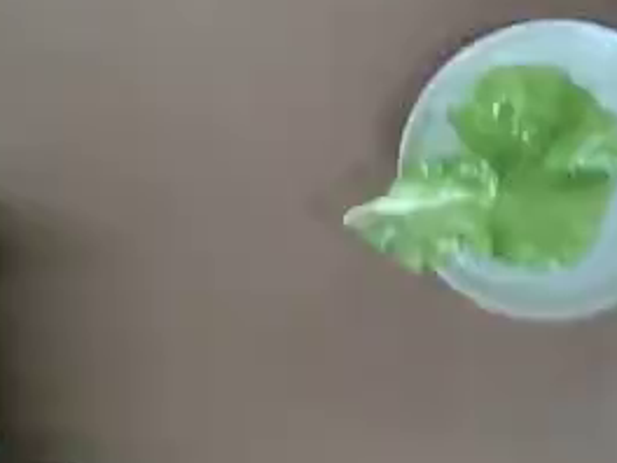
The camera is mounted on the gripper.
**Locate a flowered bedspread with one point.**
I can't see the flowered bedspread here.

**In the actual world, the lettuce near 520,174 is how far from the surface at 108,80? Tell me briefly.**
Somewhere around 26 cm.

